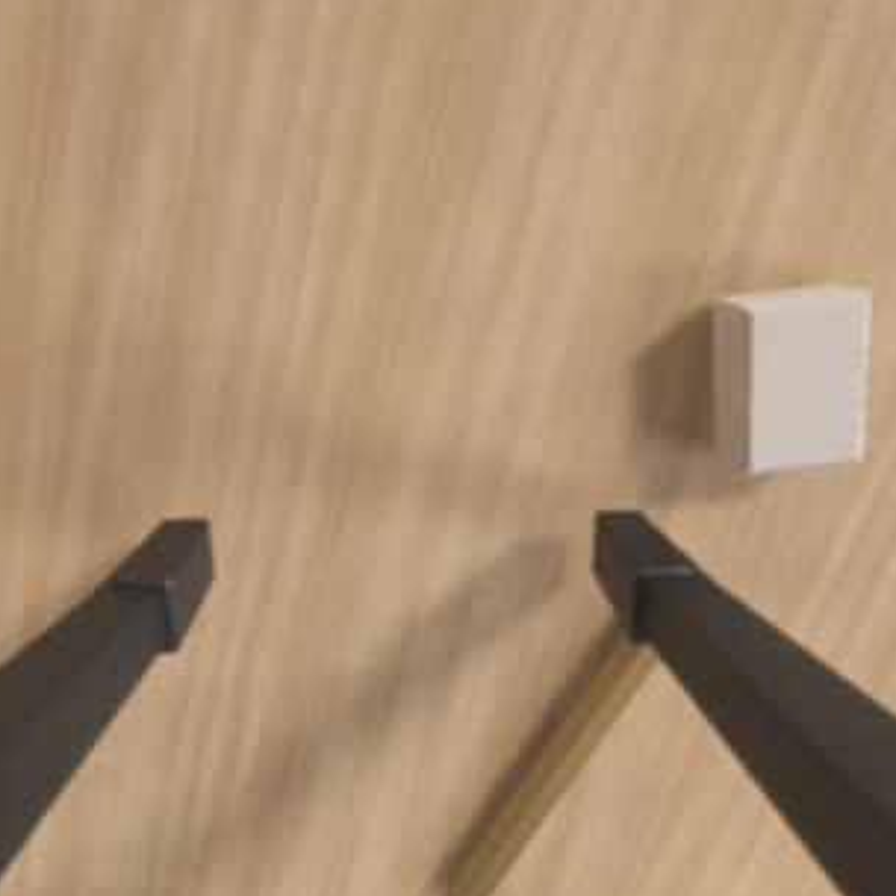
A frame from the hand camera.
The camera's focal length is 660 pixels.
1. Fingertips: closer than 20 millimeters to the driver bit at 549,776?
No.
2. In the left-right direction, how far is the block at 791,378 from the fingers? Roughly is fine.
2 inches to the right.
